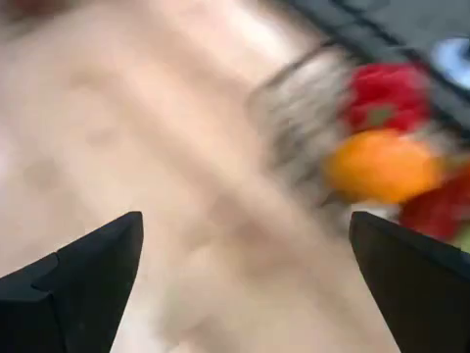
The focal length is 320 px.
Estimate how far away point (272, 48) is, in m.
0.383
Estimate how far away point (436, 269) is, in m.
0.070
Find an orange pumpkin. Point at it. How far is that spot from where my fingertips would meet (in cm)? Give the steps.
Where the fingertips would meet: pixel (256, 229), depth ≈ 10.9 cm
Orange pumpkin: pixel (381, 168), depth ≈ 27.0 cm
Ahead = object depth − fingertip depth = 27.0 − 10.9 = 16.1 cm
Right of the fingertips ≈ 12.2 cm
Down from the fingertips ≈ -2.4 cm
Distance = √(ahead² + right² + down²) = √(16.1² + 12.2² + (-2.4)²) = 20.3 cm
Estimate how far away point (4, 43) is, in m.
0.365
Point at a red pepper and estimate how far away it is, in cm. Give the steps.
Pixel: (388, 106)
Opposite edges: (385, 63), (387, 127)
Span in pixels = √((387 − 385)² + (127 − 63)²) = 64 px
Actual span ≈ 5.9 cm
Depth = focal length × actual span ÷ span in pixels = 320 × 5.9 ÷ 64 = 29.5 cm
